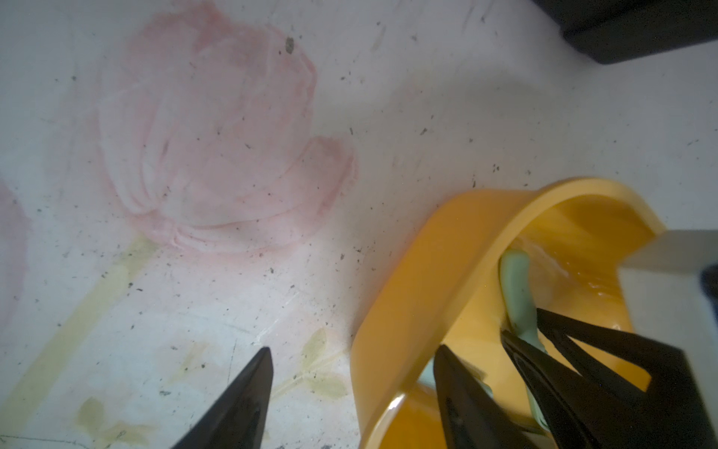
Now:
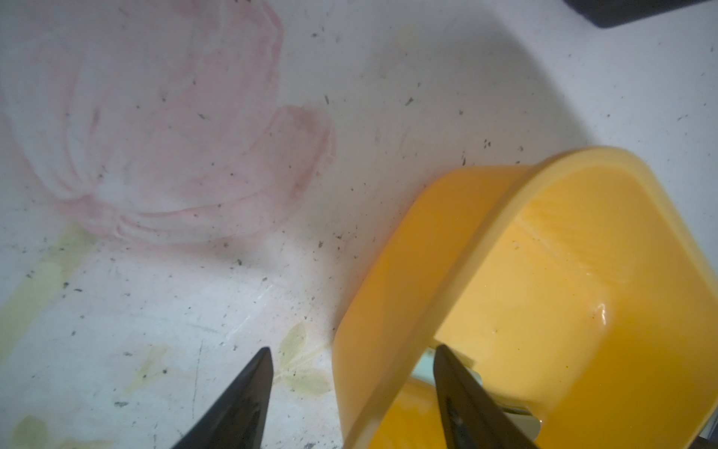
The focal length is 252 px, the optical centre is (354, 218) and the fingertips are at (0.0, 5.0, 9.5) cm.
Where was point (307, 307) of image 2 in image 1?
[329, 313]
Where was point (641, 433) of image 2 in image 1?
out of view
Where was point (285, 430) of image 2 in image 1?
[305, 430]
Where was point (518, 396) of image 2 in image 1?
[532, 415]
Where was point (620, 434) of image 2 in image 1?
out of view
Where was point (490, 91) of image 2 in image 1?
[497, 121]
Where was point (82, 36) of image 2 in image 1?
[160, 84]
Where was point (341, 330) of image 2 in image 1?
[358, 336]
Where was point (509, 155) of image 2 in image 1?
[517, 178]
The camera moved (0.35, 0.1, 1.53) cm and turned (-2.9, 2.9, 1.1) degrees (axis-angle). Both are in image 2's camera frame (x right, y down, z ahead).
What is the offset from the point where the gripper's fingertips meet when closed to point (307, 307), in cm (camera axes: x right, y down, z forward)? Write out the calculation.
Match in image 1: (329, 313)
Lens distortion: small
Corrected for the turn = (329, 313) rotated by (2.9, -2.9, -1.1) degrees = (318, 300)
Disparity in x = 318 - 307 = 11 px
Pixels from centre = 318 - 354 = -36 px
Depth = (focal length · move right - pixels from centre · move ahead) / disparity = (252 · 0.35 - (-36) · 1.53) / 11 = (88.2 - (-55.08)) / 11 = 143.28 / 11 = 13.0 cm
Right of the camera ≈ -2.4 cm
Down from the camera ≈ 4.3 cm
From the fingertips = (right, down, depth) - fingertips = (-2.4, 4.3, 13.0) - (0.0, 5.0, 9.5) = (-2.4, -0.7, 3.5) cm
Would closing now pinch that exact spot? no
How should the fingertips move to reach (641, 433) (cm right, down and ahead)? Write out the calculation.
Match in image 1: out of view, so can't triangulate
Estimated depth ≈ 17.6 cm
Right of the camera ≈ 20.1 cm
Down from the camera ≈ 14.1 cm
From the fingertips = (right, down, depth) - fingertips = (20.1, 14.1, 17.6) - (0.0, 5.0, 9.5) = (20.1, 9.1, 8.1) cm
Would closing now pinch that exact spot? no
